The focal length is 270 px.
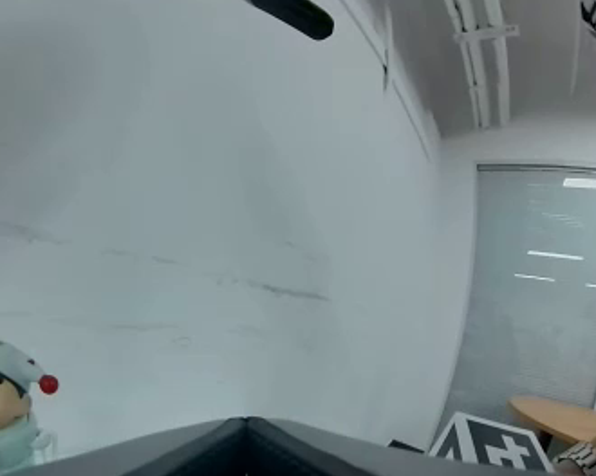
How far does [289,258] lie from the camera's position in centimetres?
64.0

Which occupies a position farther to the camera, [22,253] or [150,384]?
[150,384]

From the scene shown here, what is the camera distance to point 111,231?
32.0 centimetres

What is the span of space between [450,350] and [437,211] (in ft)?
3.250

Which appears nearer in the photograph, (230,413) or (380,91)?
(230,413)

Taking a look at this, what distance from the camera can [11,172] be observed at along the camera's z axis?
21.6cm

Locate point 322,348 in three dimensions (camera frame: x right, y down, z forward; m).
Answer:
(0.080, 0.326, 0.771)

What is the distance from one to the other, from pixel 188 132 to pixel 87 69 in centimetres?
18.3

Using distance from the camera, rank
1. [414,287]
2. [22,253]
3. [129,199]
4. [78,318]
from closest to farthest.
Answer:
[22,253] → [78,318] → [129,199] → [414,287]

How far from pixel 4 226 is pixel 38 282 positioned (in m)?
0.081

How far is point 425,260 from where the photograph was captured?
1708mm

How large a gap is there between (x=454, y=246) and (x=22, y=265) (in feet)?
7.464

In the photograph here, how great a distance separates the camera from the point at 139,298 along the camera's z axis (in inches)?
13.79

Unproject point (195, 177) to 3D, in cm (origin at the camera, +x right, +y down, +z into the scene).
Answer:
(-16.7, -10.6, 43.7)

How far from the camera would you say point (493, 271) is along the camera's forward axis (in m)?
1.787

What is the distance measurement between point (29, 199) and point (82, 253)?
97 millimetres

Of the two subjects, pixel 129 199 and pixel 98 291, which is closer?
pixel 98 291

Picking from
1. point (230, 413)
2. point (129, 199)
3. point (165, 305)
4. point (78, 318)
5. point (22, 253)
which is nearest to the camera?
point (22, 253)

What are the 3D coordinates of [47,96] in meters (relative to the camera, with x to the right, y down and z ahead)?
(-0.302, -0.201, 0.248)

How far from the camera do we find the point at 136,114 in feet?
1.152

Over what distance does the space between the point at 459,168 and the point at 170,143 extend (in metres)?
2.311

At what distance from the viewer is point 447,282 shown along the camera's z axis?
6.227 feet

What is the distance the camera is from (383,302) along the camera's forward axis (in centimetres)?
114.9
